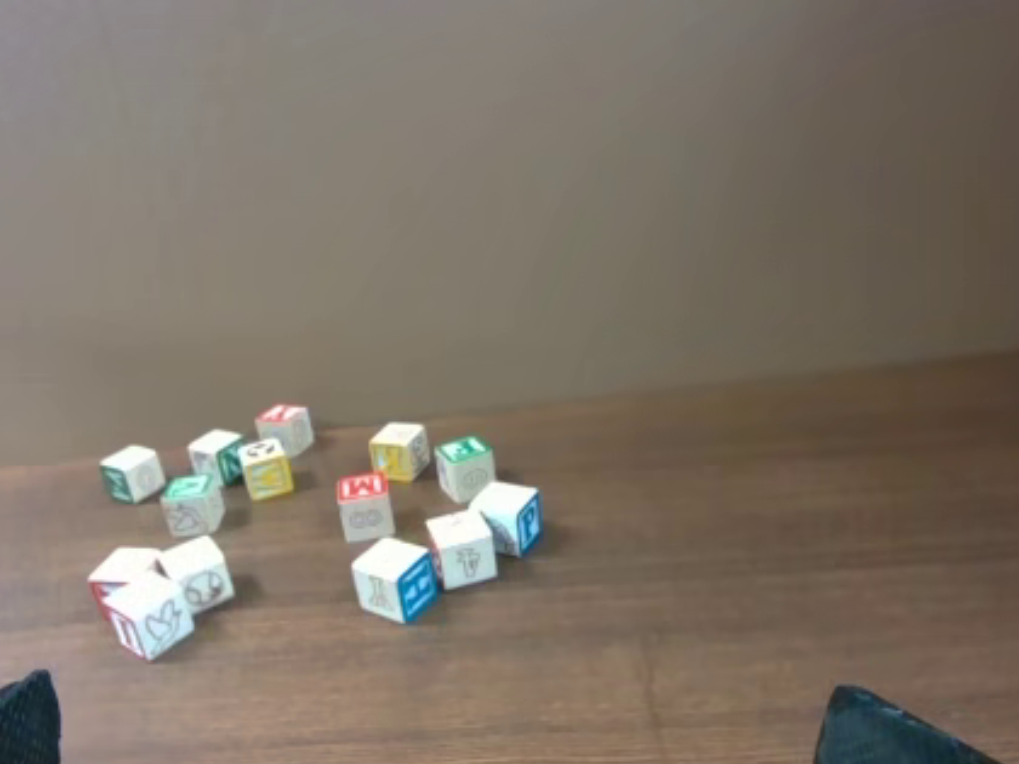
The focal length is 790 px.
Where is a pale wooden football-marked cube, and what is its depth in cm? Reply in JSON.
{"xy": [394, 568], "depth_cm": 40.2}
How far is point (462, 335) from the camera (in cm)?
61.3
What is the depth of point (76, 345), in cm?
62.3
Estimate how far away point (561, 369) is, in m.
0.624
